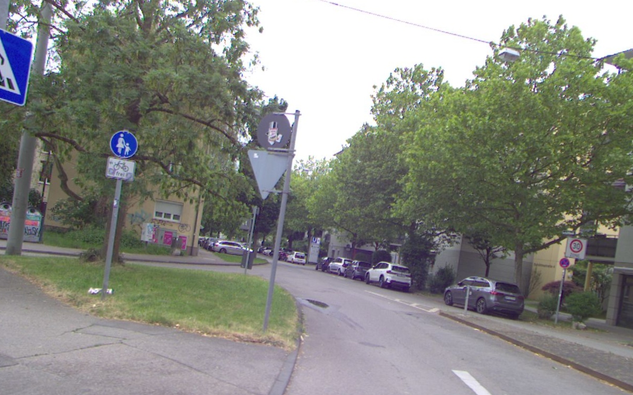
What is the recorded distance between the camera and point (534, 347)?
11.8m

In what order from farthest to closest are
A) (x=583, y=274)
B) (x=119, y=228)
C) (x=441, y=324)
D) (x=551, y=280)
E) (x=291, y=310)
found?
1. (x=551, y=280)
2. (x=583, y=274)
3. (x=441, y=324)
4. (x=119, y=228)
5. (x=291, y=310)

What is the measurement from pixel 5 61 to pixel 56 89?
8736mm

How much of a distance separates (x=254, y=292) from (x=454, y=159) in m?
12.0

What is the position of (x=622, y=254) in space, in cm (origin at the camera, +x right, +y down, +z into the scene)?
(1570, 282, 2635)

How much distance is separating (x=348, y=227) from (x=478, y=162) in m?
25.3

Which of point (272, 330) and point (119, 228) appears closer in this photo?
point (272, 330)

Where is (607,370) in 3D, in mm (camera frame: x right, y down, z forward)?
(5480, 3141, 9486)

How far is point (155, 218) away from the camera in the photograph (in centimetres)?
3598

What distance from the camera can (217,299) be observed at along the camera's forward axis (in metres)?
11.1

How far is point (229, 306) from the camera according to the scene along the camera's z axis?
10450mm

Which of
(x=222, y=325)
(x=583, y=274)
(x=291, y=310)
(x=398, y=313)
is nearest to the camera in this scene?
(x=222, y=325)

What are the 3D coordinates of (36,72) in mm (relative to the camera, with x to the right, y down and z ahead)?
(-2745, -1162, 5337)

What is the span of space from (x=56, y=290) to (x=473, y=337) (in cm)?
962

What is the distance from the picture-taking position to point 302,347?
8.35m

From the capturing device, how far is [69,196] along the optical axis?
3080 centimetres

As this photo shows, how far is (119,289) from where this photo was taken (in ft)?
33.2

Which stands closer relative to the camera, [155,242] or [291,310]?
[291,310]

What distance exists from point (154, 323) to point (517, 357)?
7.25 metres

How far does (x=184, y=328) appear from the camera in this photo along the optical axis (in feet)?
24.8

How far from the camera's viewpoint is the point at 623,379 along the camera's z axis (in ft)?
28.9

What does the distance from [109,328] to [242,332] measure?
1892 millimetres

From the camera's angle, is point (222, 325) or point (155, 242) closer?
point (222, 325)
